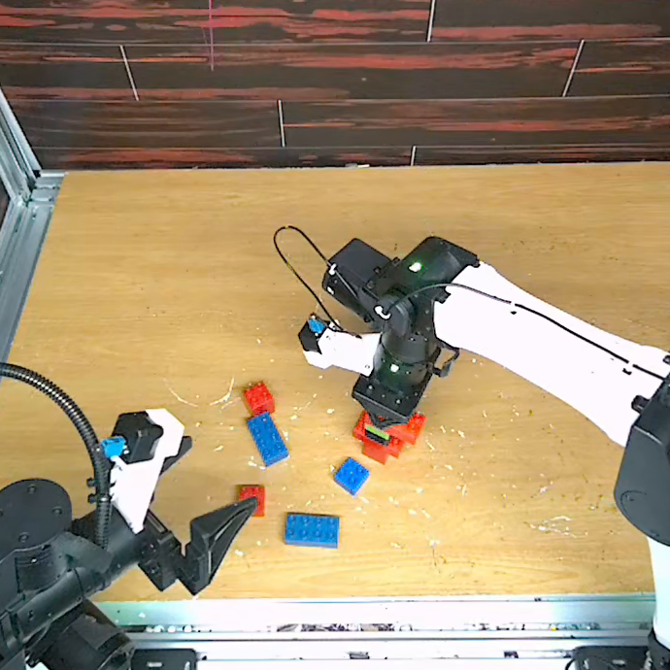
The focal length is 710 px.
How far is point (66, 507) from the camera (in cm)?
50.1
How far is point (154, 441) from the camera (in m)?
0.560
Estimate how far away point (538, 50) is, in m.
1.047
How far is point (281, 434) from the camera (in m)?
0.931
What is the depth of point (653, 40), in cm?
104.5
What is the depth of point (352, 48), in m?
1.033
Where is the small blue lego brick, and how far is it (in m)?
(351, 476), 0.884 m
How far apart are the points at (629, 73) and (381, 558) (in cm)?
79.1
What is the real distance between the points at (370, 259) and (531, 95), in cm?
56.0
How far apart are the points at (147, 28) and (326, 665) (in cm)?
84.9
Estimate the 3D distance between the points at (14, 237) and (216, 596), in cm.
70.0
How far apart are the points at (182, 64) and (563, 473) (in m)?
0.779
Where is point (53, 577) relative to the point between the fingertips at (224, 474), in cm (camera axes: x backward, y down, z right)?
15.8, 2.3, -9.8
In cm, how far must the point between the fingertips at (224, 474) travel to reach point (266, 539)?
23.4
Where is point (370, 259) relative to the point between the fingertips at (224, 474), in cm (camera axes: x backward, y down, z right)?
-3.4, -19.9, 13.7
